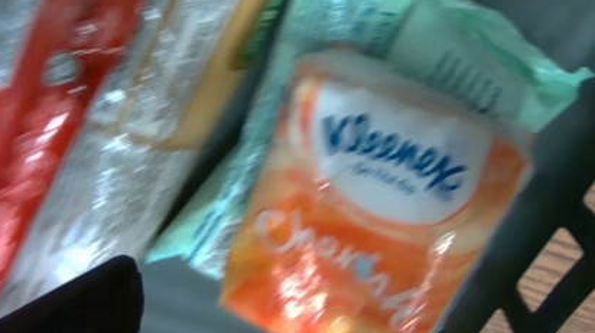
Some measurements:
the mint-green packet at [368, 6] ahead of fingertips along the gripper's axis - 0.050m
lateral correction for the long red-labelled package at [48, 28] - left
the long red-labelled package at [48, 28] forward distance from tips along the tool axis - 0.021m
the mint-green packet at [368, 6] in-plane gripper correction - right 0.002m, up 0.045m
